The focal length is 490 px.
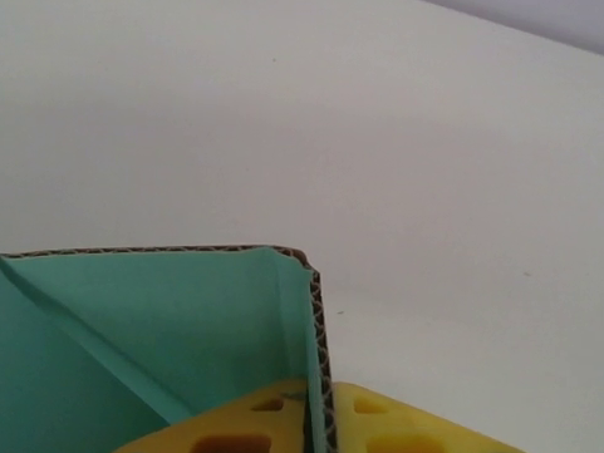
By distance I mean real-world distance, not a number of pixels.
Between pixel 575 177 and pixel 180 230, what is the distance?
0.303 meters

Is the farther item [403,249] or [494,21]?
[494,21]

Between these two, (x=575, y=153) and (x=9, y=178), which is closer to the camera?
(x=9, y=178)

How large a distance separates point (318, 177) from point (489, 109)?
16.0 centimetres

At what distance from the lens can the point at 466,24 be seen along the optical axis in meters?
0.421

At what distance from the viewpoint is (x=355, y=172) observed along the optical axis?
1.128 feet

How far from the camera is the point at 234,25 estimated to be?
375 millimetres

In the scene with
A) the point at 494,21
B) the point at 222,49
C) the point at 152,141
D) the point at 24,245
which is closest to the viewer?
the point at 24,245

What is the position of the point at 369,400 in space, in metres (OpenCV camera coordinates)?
(0.011, 0.029, 0.082)

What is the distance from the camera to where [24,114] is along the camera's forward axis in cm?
31.6

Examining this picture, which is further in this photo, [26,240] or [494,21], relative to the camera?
[494,21]

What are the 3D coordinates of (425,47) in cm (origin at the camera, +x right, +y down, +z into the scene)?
(10.2, -14.9, 40.2)

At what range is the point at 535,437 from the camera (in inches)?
11.55

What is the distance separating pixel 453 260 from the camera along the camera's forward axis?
1.085ft

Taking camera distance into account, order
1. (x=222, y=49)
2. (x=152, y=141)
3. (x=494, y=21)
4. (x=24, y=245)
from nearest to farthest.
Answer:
(x=24, y=245)
(x=152, y=141)
(x=222, y=49)
(x=494, y=21)

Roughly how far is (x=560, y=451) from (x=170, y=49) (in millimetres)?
373

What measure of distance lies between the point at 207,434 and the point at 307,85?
323mm

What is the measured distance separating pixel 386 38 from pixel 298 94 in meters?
0.099

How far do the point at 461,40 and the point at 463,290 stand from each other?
22.2 cm

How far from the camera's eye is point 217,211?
315mm

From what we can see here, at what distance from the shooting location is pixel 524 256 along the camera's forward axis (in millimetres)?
342

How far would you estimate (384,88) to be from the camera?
1.238 feet

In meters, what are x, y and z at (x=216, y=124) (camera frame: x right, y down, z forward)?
(-0.058, -0.070, 0.339)
